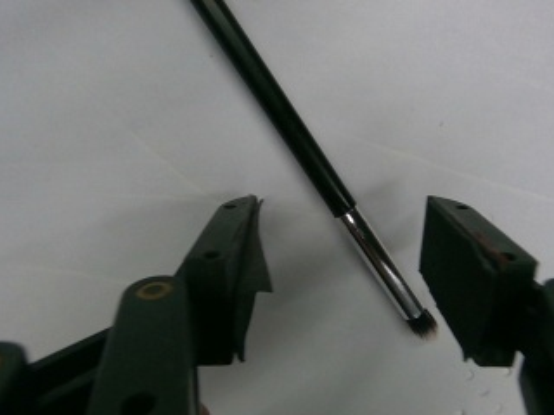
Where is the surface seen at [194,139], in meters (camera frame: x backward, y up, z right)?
(-0.106, 0.019, -0.023)

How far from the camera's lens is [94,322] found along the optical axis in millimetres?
111

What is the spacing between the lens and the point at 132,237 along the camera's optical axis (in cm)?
10.9

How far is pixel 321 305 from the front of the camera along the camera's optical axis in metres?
0.117

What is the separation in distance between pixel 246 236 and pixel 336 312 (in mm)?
50

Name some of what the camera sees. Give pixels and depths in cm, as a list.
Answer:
- brush (319, 168): 10.7 cm

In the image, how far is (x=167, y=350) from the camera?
0.056 m

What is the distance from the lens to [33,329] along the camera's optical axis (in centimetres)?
11.0

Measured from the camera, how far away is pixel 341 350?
12.0 cm

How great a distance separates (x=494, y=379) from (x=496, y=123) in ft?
0.294

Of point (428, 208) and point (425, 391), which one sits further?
point (425, 391)

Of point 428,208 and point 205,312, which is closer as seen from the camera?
point 205,312

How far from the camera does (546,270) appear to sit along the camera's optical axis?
0.124 meters

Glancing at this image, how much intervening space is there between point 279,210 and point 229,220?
0.029m

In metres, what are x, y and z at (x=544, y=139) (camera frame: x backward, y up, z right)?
(-0.116, 0.022, 0.088)

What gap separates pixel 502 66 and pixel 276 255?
0.300 ft

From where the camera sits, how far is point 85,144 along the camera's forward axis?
0.104 m

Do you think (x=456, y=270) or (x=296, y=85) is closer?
(x=456, y=270)
